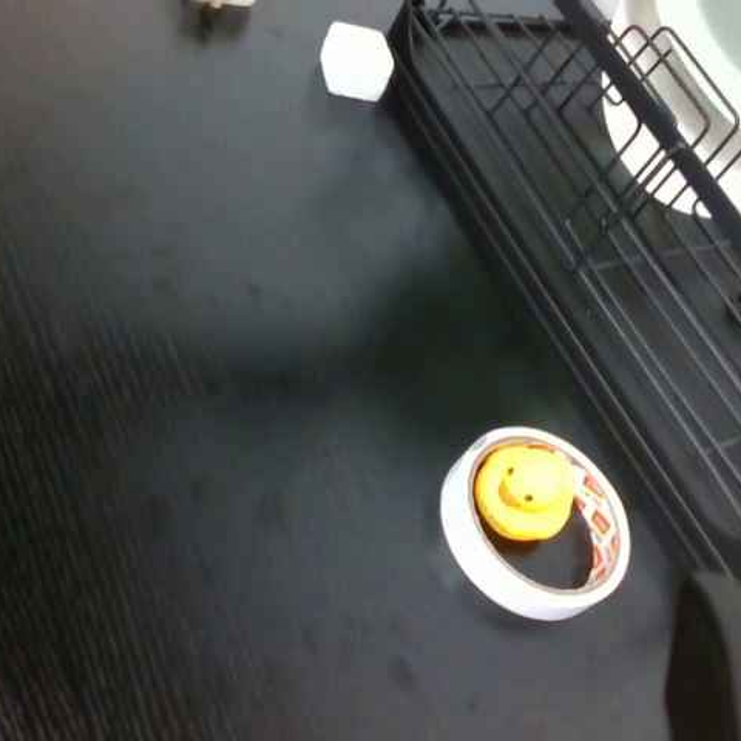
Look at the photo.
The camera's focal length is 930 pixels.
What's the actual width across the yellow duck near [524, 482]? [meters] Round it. 0.05 meters
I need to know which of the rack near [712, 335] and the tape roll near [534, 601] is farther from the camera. The rack is deeper.
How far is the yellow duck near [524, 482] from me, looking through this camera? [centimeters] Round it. Close to 44 centimeters.
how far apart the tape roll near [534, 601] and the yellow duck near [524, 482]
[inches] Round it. My estimate is 2 inches.
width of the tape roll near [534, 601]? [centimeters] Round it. I'd put it at 9 centimeters.
